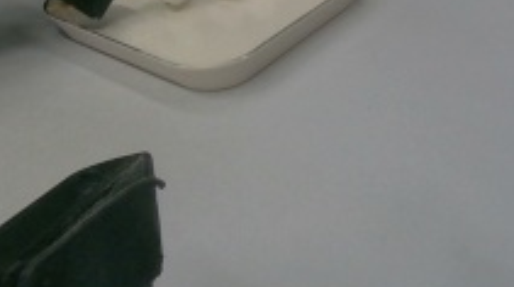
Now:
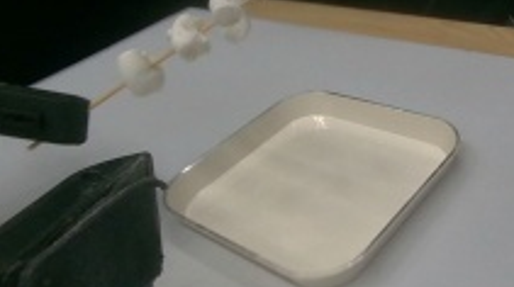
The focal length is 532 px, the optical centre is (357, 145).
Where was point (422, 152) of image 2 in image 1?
out of view
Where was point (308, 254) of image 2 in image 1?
[195, 60]
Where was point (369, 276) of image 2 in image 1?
[256, 79]
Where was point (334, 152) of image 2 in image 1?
out of view
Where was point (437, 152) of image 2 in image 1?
out of view
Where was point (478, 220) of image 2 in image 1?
[371, 42]
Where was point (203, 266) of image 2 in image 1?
[81, 68]
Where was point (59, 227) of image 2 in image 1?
on the gripper
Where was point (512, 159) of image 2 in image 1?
out of view
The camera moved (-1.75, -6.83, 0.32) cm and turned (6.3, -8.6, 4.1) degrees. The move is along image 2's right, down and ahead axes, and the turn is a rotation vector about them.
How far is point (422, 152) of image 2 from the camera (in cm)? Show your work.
Match in image 1: out of view, so can't triangulate
Estimated depth ≈ 34.8 cm
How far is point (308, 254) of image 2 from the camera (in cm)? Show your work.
Match in image 1: (195, 60)
Lens distortion: small
Without the rotation = (195, 60) rotated by (-6.3, 8.6, -4.1) degrees = (277, 130)
Parallax in y = 130 - 254 = -124 px
Pixels from centre = 130 - 145 = -15 px
Depth = (focal length · move down - pixels from centre · move ahead) / parallax = (532 · (-6.83) - (-15) · 0.32) / (-124) = (-3633.56 - (-4.8)) / (-124) = -3628.76 / (-124) = 29.3 cm
